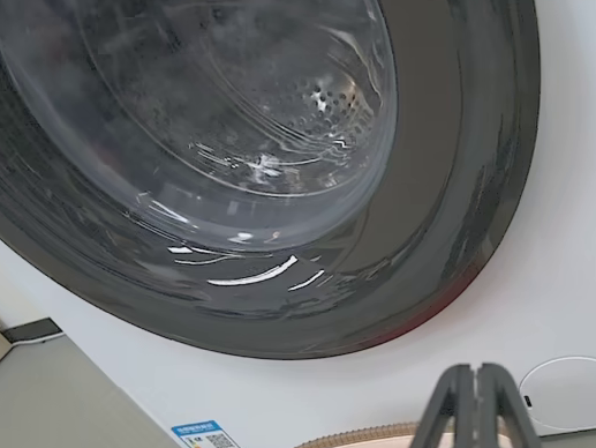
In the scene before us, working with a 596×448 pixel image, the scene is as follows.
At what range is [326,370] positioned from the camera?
1.876 ft

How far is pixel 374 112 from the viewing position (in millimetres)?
428

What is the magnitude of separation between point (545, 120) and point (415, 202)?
108mm

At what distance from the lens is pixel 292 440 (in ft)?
2.181

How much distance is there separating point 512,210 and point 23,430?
108.8 centimetres

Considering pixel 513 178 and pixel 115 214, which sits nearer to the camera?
pixel 513 178

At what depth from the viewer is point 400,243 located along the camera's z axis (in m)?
0.428

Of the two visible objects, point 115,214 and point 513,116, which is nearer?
point 513,116

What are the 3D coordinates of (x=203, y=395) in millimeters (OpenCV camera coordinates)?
(-101, 190, 658)

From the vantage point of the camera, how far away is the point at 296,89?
0.456 m

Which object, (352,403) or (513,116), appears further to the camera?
(352,403)

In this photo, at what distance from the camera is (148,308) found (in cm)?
55.4

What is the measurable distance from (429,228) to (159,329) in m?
0.282

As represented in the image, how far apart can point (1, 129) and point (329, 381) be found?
0.346 m

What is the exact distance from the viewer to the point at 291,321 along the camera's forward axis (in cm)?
50.8

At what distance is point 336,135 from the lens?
0.462 m

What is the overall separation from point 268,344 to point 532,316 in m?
0.239

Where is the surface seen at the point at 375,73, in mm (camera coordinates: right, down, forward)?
(54, -104, 405)

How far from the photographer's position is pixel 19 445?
1124 millimetres

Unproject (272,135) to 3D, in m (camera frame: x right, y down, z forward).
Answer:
(-0.018, -0.070, 0.488)

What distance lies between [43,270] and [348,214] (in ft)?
0.929
